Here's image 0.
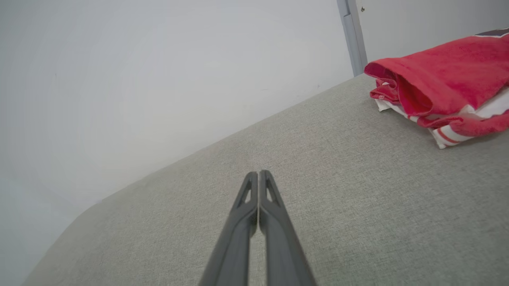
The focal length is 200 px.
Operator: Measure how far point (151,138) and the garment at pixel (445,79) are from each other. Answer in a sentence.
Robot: From point (151,138) to the garment at pixel (445,79) it is 59.8 cm.
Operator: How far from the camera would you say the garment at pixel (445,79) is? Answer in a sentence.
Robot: The range from the camera to the garment at pixel (445,79) is 20.8 cm.
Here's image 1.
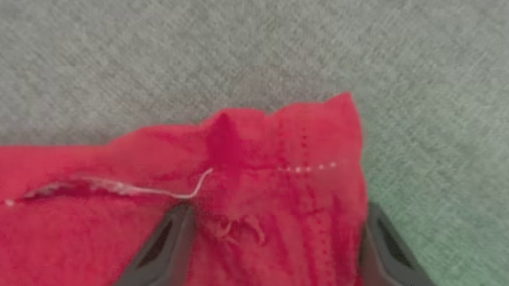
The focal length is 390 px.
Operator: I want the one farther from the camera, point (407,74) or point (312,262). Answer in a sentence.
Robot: Of point (407,74) and point (312,262), the one farther from the camera is point (407,74).
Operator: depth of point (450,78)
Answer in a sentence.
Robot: Point (450,78) appears at a camera distance of 11.4 cm.
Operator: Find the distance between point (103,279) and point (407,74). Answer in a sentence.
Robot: Measured in 3D, the distance from point (103,279) to point (407,74) is 10.0 cm.
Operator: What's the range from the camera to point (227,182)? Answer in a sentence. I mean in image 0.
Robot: Point (227,182) is at a depth of 28.5 cm.
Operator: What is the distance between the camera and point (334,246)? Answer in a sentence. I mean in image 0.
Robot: The camera sees point (334,246) at a depth of 16.2 cm.
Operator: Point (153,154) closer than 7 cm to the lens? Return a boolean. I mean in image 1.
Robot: false
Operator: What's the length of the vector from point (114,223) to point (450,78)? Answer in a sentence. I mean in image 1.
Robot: Going straight from point (114,223) to point (450,78) covers 10.2 cm.
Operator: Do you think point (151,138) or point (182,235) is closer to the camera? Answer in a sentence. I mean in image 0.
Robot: Between point (182,235) and point (151,138), the nearer to the camera turns out to be point (182,235).
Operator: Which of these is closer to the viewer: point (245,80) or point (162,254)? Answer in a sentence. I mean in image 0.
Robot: In the depth comparison of point (245,80) and point (162,254), the closer one is point (162,254).
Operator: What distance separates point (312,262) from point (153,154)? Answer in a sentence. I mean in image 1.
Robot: In the real scene, point (312,262) and point (153,154) are separated by 4.7 cm, point to point.
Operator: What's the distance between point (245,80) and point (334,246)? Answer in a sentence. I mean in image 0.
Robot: The segment joining point (245,80) and point (334,246) has a length of 43.8 cm.
